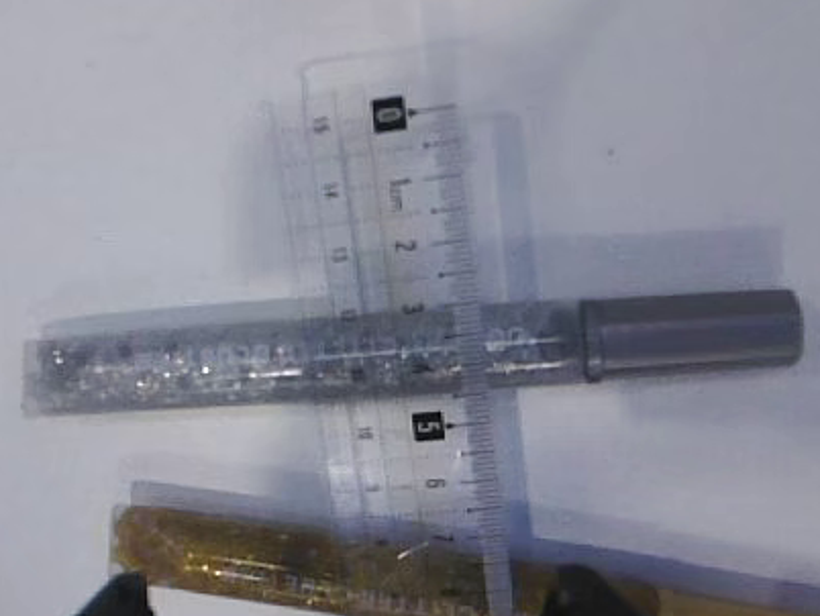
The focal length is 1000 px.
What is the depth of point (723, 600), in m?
0.177
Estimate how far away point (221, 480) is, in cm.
19.2
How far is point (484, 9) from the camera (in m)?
0.162
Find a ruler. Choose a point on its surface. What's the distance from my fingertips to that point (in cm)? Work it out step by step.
Where the fingertips would meet: at (341, 597), depth ≈ 12.1 cm
Ruler: at (376, 141), depth ≈ 16.9 cm
Ahead = object depth − fingertip depth = 16.9 − 12.1 = 4.8 cm
Right of the fingertips ≈ 0.5 cm
Down from the fingertips ≈ -6.7 cm
Straight-line distance = √(ahead² + right² + down²) = √(4.8² + 0.5² + (-6.7)²) = 8.3 cm
